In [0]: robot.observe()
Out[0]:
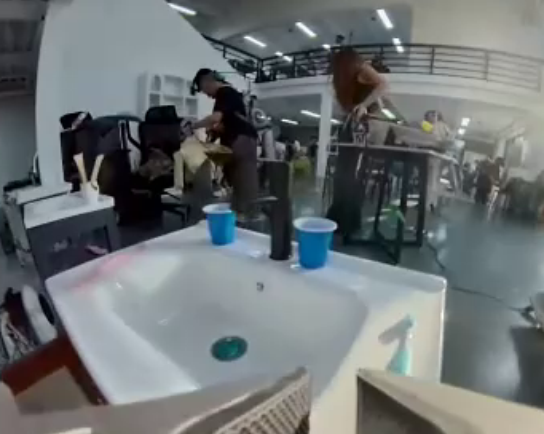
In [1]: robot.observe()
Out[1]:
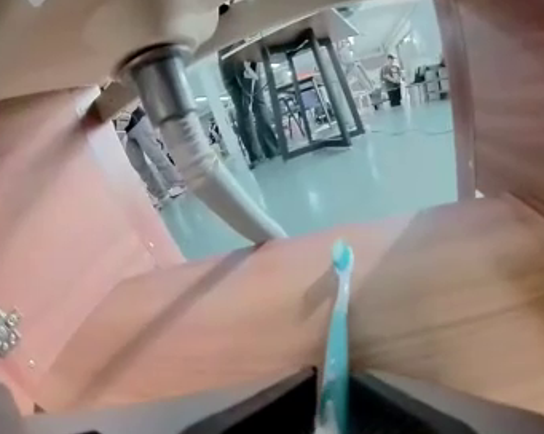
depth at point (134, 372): 0.18 meters.
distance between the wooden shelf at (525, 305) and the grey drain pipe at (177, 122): 0.26 meters.
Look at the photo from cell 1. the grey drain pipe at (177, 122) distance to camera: 0.19 meters.
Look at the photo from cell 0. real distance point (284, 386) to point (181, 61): 4.74 meters.
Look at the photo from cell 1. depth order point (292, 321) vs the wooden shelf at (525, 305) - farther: Point (292, 321).
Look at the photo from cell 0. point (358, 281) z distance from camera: 0.36 meters.
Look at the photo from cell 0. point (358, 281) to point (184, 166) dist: 1.97 meters.
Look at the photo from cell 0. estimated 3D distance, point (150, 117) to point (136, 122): 0.16 meters.
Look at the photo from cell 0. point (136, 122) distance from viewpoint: 2.44 meters.
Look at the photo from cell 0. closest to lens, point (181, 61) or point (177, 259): Point (177, 259).
